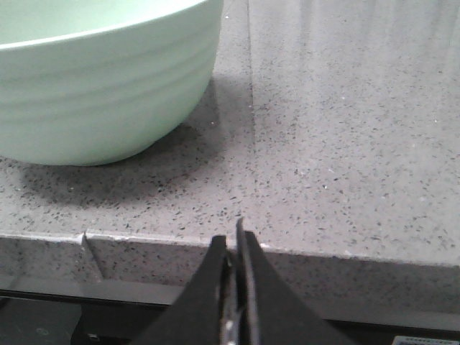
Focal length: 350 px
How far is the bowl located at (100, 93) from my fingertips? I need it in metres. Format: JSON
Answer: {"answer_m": 0.101}
